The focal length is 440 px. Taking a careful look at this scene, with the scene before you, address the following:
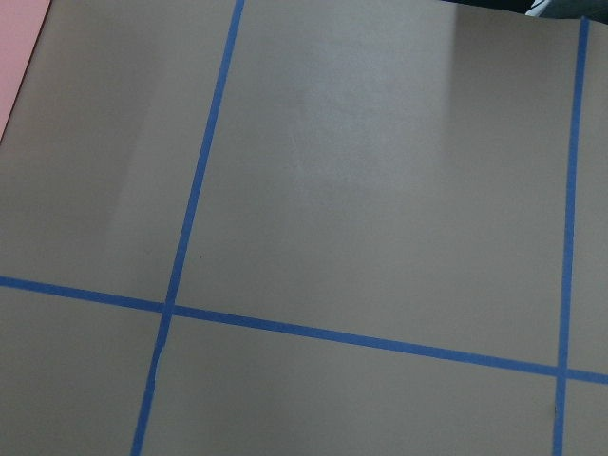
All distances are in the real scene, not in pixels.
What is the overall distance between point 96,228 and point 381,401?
0.337 metres

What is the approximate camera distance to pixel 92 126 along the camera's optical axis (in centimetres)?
47.5

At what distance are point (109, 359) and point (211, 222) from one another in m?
0.166

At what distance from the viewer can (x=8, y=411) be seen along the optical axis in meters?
0.418

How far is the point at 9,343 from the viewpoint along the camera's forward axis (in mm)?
430

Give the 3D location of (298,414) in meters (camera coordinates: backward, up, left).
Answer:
(-0.425, -0.182, 0.006)

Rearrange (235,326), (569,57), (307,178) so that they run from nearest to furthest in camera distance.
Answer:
1. (235,326)
2. (307,178)
3. (569,57)

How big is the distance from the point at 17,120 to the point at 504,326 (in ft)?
1.834

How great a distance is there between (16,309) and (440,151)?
467 millimetres

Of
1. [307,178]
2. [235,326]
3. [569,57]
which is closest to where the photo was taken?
[235,326]

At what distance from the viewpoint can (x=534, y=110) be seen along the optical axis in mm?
493

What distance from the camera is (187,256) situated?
1.482 feet

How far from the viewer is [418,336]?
1.452 feet

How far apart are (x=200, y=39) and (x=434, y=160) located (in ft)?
0.970

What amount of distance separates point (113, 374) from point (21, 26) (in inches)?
14.68

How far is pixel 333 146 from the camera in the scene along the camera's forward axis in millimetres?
479

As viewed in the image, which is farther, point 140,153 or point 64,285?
point 140,153

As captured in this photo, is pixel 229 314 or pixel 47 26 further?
pixel 47 26

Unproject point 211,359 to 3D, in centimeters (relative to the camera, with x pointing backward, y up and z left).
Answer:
(-43.3, -13.1, 9.2)

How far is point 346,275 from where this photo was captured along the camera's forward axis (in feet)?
1.484

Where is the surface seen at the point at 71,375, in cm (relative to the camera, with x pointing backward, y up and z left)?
(-42.6, -14.5, 22.7)

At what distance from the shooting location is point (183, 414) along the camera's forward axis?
0.422 meters

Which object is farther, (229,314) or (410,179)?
(410,179)
